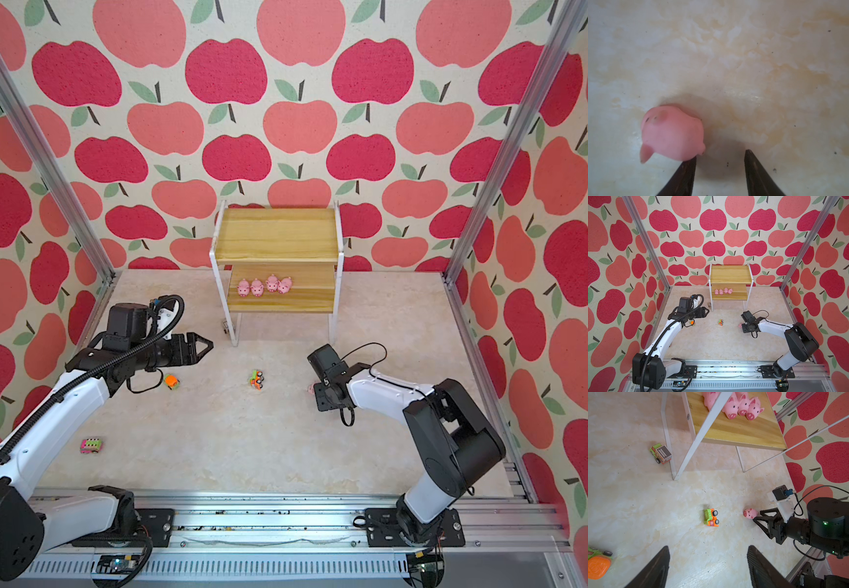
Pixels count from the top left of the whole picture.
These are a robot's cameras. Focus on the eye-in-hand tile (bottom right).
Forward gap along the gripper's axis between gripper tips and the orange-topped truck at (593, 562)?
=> approx. 3.9 cm
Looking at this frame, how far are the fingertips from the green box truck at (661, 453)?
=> approx. 23.4 cm
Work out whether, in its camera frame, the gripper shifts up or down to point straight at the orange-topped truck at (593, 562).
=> down
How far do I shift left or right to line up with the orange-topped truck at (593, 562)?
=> left: 17.1 cm
